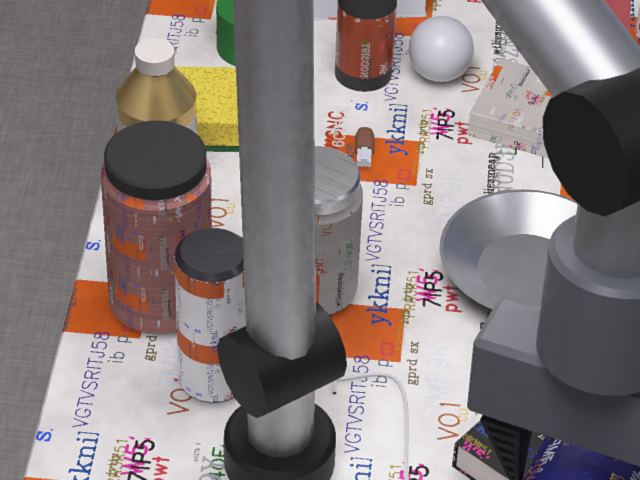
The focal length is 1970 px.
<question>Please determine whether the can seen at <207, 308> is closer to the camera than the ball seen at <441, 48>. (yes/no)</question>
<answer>Yes</answer>
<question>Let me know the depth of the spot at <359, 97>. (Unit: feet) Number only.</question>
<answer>5.6</answer>
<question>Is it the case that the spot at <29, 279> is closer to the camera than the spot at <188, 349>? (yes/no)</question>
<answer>No</answer>
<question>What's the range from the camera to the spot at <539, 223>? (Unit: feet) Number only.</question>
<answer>5.2</answer>
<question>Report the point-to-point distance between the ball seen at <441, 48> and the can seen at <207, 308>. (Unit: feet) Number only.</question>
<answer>1.4</answer>
